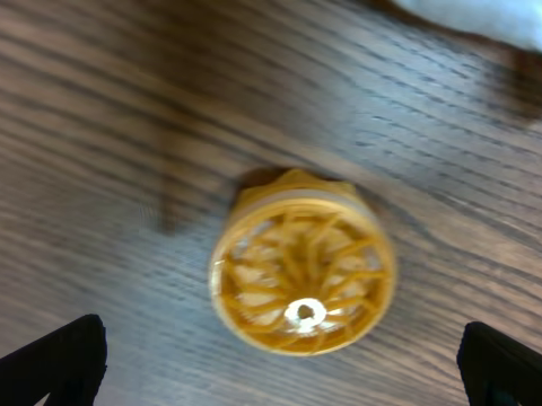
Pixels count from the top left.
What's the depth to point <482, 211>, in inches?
4.5 in

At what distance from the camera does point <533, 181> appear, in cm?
11.0 cm

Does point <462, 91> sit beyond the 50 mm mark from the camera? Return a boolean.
True

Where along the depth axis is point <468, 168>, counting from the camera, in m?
0.109 m

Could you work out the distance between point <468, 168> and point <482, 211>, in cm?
1.6 cm

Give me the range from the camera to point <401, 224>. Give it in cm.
11.7 cm

